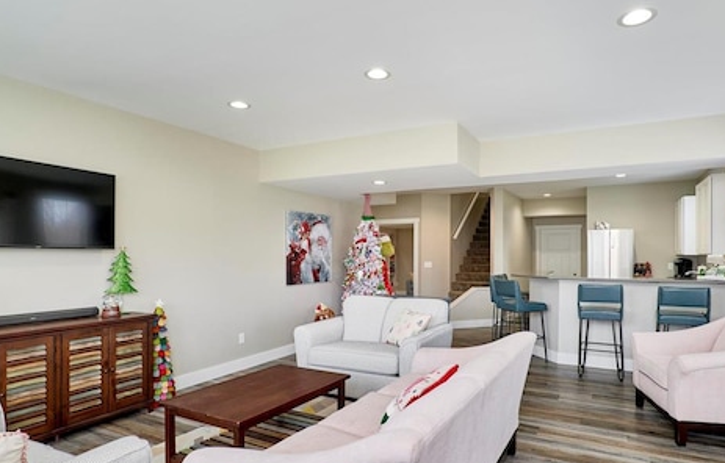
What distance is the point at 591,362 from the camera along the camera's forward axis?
15.8 feet

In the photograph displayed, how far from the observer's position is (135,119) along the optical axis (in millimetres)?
4090

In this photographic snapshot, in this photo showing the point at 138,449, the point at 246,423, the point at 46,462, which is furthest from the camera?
the point at 246,423

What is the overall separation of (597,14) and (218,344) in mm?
4440

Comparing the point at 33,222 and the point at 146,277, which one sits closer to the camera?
the point at 33,222

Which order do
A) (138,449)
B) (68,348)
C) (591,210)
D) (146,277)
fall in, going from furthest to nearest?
(591,210) → (146,277) → (68,348) → (138,449)

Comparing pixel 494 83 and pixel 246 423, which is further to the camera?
pixel 494 83

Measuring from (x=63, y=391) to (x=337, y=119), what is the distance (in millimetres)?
3035

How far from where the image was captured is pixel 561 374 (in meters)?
4.52

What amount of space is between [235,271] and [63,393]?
6.87 ft

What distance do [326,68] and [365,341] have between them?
8.29 feet

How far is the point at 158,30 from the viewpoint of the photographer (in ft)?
8.46

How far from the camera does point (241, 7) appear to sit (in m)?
2.31

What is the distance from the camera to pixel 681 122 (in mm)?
3778

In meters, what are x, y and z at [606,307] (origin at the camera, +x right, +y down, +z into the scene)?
(2.96, 0.92, 4.84)

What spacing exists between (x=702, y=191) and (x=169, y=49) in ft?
17.9

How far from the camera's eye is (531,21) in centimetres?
233

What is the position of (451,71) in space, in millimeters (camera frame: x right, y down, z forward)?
(632, -1105, 2964)

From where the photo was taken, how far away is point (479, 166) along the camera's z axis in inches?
184

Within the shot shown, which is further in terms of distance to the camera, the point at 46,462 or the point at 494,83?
the point at 494,83

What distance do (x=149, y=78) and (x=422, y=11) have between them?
82.6 inches

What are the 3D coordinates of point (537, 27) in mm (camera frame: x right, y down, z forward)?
(999, -1147, 2387)

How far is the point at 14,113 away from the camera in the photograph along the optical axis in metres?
3.33
